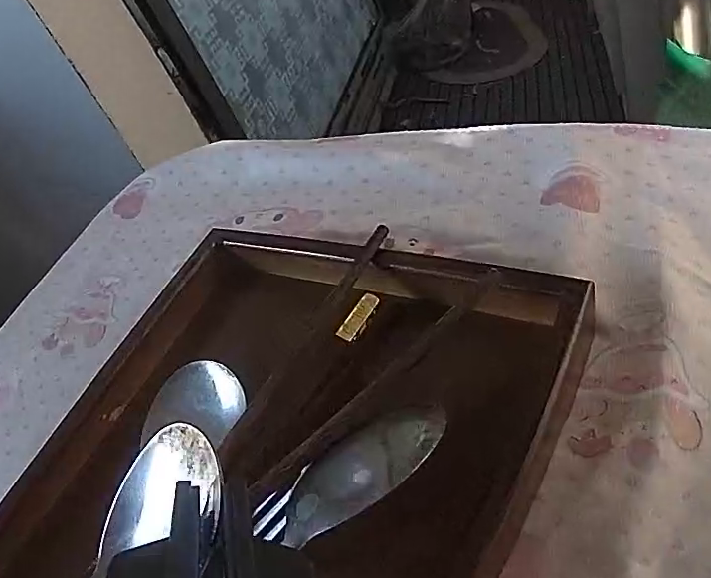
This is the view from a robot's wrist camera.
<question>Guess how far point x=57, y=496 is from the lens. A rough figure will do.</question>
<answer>approx. 22cm</answer>
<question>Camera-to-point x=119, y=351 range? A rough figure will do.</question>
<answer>approx. 25cm</answer>
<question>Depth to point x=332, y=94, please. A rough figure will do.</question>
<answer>approx. 129cm</answer>
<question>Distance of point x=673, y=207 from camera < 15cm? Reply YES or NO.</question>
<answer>NO</answer>
